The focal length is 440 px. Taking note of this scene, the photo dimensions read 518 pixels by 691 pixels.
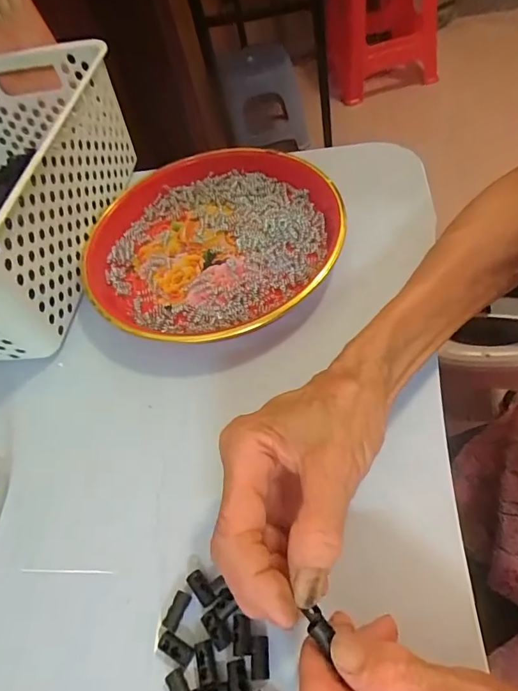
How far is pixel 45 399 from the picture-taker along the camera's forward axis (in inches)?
13.83

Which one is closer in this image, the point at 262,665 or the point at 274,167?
the point at 262,665

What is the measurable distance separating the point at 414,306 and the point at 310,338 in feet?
0.317

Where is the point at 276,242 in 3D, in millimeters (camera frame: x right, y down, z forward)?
(15, -88, 379)

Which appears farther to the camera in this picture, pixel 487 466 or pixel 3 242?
pixel 487 466

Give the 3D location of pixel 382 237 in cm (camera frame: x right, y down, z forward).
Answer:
(10.4, -9.0, 36.6)

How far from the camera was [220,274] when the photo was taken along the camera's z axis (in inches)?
14.84

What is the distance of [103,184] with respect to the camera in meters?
0.433

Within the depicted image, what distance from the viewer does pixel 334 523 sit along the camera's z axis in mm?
184

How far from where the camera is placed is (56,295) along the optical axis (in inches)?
14.09

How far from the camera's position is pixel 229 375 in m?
0.327

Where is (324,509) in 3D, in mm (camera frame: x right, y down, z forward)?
(28, 69, 187)

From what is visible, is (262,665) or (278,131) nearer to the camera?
(262,665)

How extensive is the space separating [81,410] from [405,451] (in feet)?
0.766

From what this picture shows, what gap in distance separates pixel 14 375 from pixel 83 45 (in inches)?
12.63

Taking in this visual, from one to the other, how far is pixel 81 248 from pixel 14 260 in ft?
0.302

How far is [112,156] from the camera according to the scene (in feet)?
1.456

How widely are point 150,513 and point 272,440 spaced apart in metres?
0.145

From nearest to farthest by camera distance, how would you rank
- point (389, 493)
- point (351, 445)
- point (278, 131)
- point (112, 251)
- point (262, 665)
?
point (351, 445), point (262, 665), point (389, 493), point (112, 251), point (278, 131)

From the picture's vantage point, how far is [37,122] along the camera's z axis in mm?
503

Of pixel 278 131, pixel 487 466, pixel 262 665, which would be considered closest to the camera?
pixel 262 665

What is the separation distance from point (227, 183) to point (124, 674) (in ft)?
1.423

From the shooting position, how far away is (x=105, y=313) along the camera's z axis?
1.109 ft
